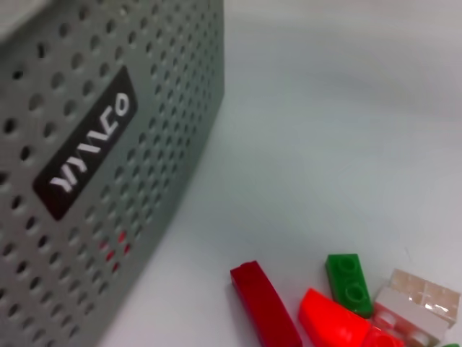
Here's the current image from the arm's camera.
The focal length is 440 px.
If the dark red block at 276,330 were pushed toward the left edge of the photo, would it get horizontally farther from the green block at 349,287?
Answer: Yes.
If the robot grabbed the green block at 349,287 when it meant to grab the dark red block at 276,330, did it err to the right or left?
Answer: Right.
